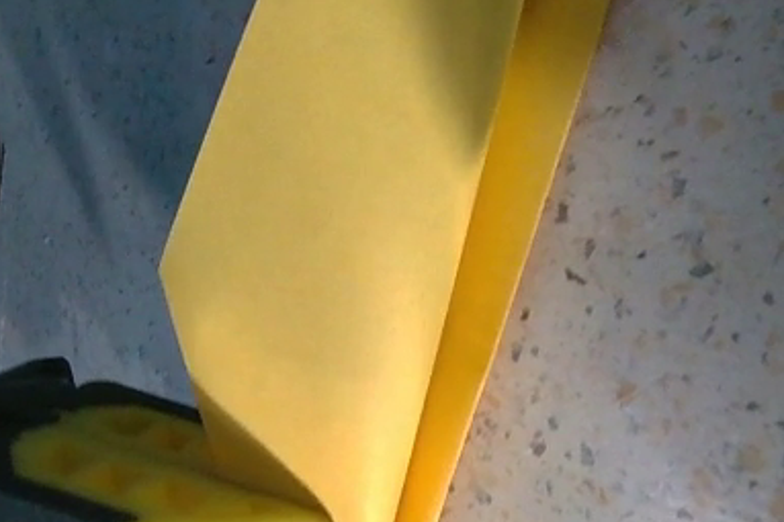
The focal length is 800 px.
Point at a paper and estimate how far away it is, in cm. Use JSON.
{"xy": [383, 144], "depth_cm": 11.7}
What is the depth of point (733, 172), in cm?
10.3
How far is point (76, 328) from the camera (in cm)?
31.6
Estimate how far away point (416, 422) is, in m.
0.141
